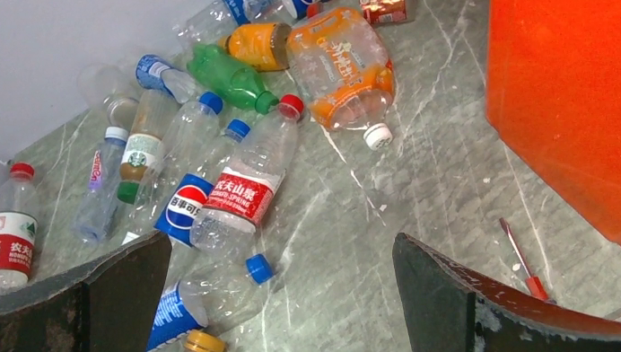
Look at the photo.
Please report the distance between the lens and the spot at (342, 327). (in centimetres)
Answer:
38.9 centimetres
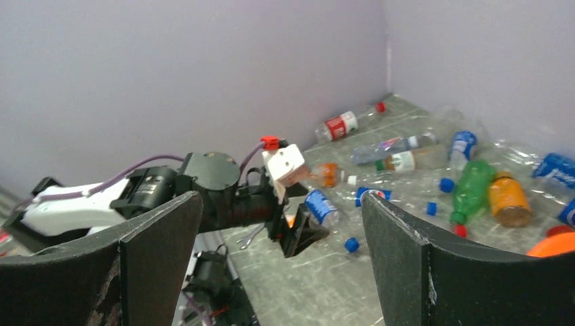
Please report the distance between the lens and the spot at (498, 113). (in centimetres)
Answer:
69.1 centimetres
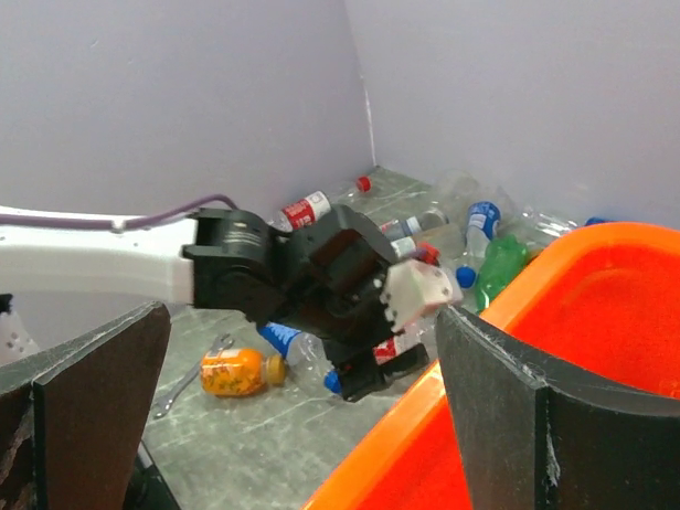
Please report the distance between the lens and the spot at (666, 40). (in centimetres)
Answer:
56.1 centimetres
